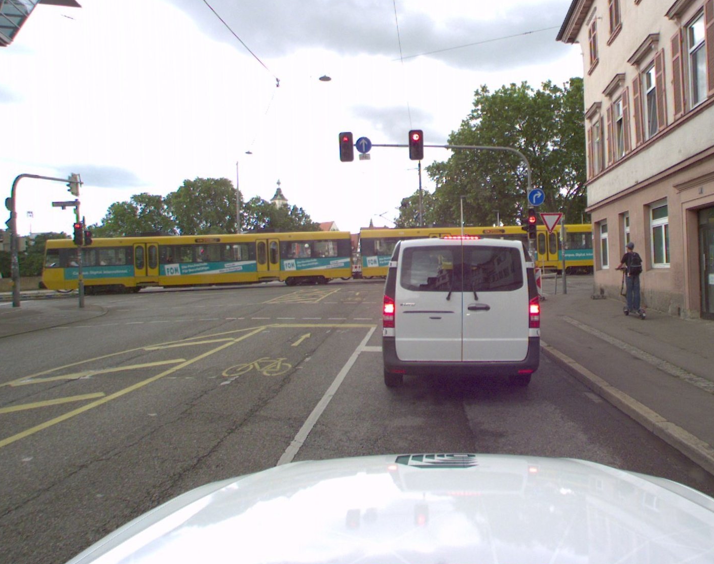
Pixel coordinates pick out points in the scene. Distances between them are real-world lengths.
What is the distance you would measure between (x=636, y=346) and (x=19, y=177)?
25.8m

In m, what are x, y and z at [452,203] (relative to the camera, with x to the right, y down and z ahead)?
(9.87, -7.91, 48.63)

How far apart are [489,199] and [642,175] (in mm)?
28591

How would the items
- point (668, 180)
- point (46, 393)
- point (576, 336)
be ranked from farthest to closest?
point (668, 180) > point (576, 336) > point (46, 393)

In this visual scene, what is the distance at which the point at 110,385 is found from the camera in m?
6.98

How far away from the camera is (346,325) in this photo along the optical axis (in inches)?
478

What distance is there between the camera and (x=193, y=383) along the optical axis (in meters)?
6.89

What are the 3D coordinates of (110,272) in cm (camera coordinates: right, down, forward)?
(-1450, -63, 3221)

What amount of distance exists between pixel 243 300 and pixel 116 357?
12.2 m

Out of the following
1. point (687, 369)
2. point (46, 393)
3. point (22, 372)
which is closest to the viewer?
point (687, 369)

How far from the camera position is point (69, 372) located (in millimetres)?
8001

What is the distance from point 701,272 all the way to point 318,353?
28.6ft

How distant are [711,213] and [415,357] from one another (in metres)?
9.18

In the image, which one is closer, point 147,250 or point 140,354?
point 140,354

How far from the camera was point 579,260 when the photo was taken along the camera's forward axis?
31282mm

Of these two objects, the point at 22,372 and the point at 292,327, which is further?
the point at 292,327

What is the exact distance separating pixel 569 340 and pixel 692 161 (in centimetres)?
506

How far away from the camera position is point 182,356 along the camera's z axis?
29.0ft

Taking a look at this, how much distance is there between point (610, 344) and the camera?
321 inches

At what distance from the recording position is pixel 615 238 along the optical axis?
15.2m

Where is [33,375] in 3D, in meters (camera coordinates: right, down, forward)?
(-4.51, 1.30, 7.85)

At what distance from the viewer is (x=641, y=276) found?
1100cm
